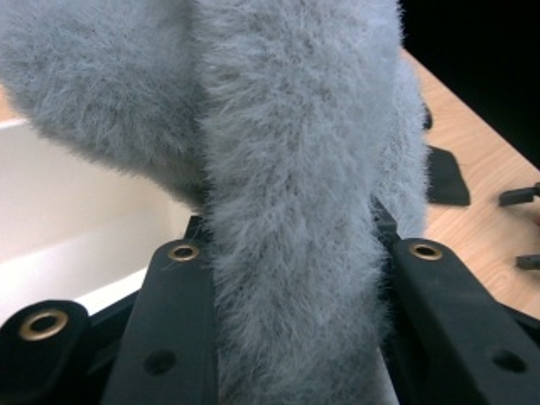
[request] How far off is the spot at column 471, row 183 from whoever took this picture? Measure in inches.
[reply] 20.7
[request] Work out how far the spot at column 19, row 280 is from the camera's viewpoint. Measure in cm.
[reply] 27.8
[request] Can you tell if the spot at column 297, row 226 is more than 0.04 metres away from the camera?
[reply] yes
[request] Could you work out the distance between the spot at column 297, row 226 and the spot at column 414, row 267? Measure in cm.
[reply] 2.4
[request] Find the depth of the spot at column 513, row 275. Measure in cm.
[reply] 44.9
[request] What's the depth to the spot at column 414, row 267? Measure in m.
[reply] 0.073
